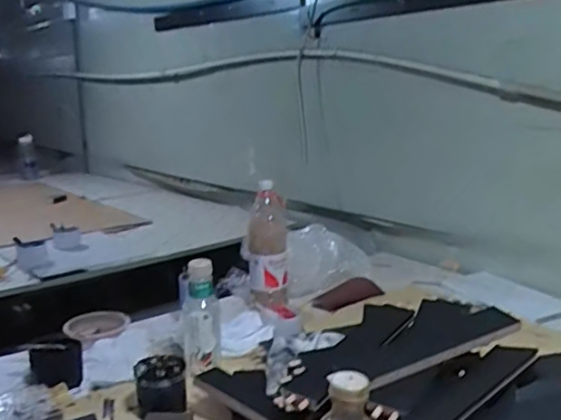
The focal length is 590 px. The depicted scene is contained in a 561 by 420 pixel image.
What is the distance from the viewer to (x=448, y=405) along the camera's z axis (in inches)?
27.27

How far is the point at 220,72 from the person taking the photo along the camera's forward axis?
2.09 metres

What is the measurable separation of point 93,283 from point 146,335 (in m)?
0.52

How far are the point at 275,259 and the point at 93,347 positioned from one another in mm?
416

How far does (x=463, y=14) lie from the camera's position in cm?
159.1

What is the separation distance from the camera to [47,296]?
1.57m

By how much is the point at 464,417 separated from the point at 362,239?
1232 millimetres

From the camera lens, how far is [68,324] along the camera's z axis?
117.9 cm

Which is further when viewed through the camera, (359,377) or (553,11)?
(553,11)

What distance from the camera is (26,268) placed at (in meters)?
1.52

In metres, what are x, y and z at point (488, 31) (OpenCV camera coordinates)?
(0.541, -0.466, 1.548)

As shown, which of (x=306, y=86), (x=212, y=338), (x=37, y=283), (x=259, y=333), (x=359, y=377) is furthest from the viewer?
(x=306, y=86)

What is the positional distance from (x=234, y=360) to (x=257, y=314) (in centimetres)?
11.7

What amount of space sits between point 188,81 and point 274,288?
3.610 feet

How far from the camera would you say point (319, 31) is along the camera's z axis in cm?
196.5

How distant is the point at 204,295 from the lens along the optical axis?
1.01 metres

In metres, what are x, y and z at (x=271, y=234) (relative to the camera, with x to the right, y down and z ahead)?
(-0.020, 0.055, 1.309)

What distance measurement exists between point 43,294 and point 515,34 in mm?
1385

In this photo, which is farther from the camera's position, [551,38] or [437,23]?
[437,23]

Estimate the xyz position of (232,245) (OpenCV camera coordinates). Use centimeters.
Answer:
(-14.6, 10.9, 180.3)

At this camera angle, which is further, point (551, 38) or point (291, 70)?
point (291, 70)

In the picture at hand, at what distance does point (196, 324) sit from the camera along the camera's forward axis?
1011 mm

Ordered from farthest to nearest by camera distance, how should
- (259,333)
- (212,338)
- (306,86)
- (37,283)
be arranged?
(306,86) → (37,283) → (259,333) → (212,338)
